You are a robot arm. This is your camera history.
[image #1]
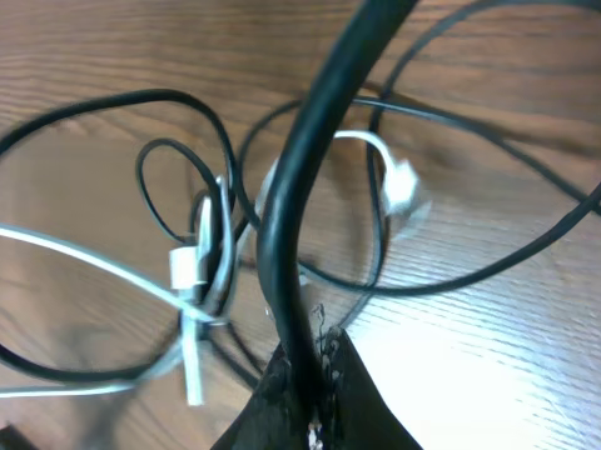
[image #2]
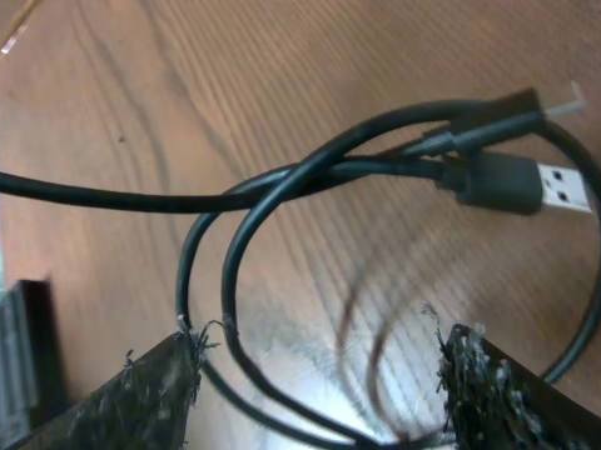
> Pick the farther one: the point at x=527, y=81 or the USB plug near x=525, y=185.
The point at x=527, y=81.
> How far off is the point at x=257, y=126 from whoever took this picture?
Approximately 257 millimetres.
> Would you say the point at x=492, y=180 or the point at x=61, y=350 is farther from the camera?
The point at x=61, y=350.
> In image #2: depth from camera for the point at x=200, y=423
Approximately 228 millimetres.
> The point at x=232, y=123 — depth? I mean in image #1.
Approximately 293 millimetres.
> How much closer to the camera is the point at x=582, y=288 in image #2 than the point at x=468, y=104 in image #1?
55 millimetres.
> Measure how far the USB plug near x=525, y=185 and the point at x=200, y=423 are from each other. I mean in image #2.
Approximately 209 millimetres.
